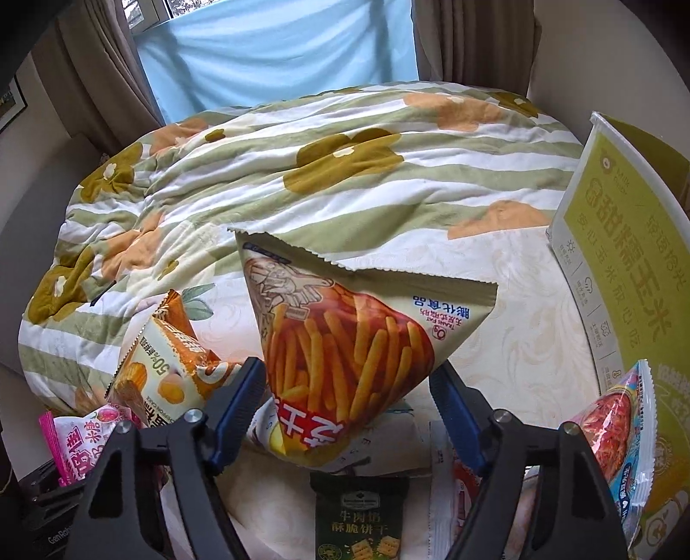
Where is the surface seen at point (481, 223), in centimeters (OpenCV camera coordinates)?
(24.3, -12.8, 41.9)

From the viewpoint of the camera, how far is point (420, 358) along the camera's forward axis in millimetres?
88

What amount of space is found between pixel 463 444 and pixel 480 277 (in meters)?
0.13

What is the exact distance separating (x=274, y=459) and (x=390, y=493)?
7.2 cm

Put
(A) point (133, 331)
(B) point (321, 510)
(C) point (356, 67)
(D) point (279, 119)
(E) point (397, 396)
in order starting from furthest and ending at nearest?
(C) point (356, 67) > (D) point (279, 119) > (A) point (133, 331) > (B) point (321, 510) > (E) point (397, 396)

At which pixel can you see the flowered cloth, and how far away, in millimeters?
[496, 218], 424 millimeters

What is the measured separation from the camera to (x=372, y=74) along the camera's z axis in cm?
91.5

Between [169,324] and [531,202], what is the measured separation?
0.62m

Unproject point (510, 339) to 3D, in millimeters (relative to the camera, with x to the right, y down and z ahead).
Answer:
(108, 29, 149)

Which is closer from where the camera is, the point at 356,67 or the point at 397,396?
the point at 397,396

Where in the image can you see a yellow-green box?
[625, 276]

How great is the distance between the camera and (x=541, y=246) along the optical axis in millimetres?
179

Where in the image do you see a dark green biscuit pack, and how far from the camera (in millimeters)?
(358, 517), 104 millimeters

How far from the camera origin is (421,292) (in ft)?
0.32

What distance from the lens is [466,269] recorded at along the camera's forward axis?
0.595 ft

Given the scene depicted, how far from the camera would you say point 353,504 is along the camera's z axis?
109 millimetres

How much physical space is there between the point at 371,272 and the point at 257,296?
45 millimetres

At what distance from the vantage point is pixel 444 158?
510 mm

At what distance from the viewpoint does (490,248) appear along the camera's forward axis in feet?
0.62
